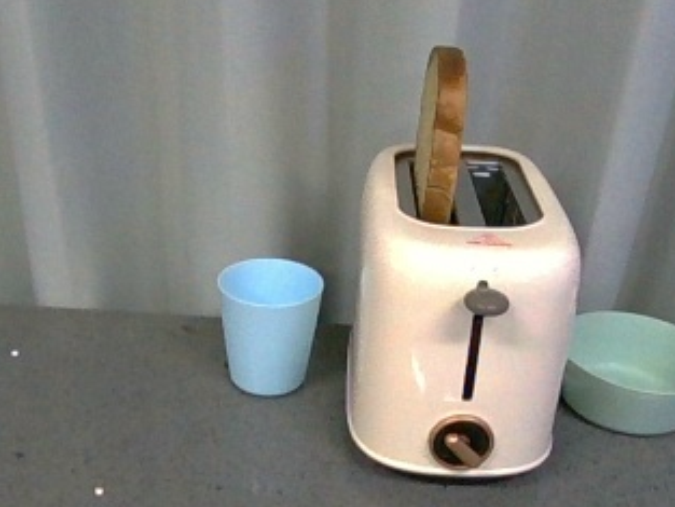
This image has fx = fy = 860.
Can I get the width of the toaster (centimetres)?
13 centimeters

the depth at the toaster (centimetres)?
47 centimeters

